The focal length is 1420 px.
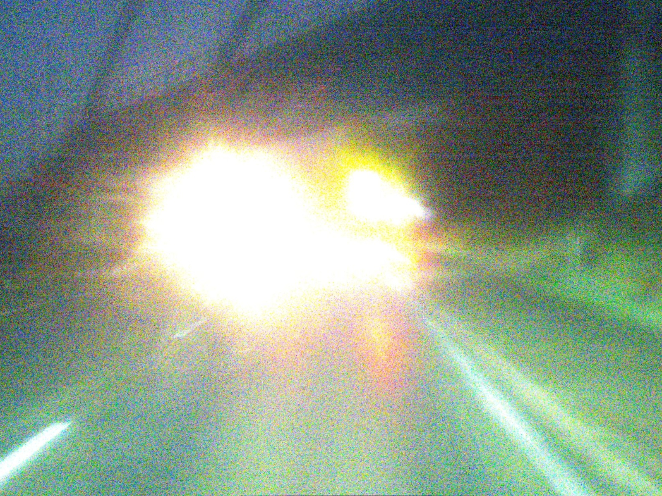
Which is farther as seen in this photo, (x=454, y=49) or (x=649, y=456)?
(x=454, y=49)

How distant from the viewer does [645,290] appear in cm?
2281

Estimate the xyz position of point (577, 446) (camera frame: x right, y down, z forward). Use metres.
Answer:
(1.76, 1.41, 10.12)

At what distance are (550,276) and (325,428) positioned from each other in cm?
2165

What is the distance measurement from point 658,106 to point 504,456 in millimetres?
20618

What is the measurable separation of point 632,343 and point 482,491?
795 cm

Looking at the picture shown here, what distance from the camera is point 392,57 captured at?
4137 centimetres

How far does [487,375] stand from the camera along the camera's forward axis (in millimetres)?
14043

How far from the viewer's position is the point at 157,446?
9.80 m

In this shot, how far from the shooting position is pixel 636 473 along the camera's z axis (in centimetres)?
836

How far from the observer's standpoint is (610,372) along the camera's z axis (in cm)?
1300

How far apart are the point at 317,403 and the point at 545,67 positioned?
3332 cm

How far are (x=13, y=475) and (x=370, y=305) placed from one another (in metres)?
17.2

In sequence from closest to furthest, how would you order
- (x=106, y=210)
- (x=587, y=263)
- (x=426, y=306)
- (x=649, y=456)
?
1. (x=649, y=456)
2. (x=426, y=306)
3. (x=587, y=263)
4. (x=106, y=210)

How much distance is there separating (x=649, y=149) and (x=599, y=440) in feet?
66.3

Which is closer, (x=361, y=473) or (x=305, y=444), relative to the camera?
(x=361, y=473)

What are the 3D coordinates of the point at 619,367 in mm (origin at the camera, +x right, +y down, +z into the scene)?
(2774, 1144, 13616)

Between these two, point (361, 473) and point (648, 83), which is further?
point (648, 83)

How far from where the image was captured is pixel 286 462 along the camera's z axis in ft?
29.5

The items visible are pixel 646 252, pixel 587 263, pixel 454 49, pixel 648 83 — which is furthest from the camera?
pixel 454 49

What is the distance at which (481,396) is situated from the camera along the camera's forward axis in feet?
41.4

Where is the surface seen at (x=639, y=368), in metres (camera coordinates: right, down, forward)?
(2.94, 1.13, 13.45)

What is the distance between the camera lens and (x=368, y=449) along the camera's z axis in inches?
387
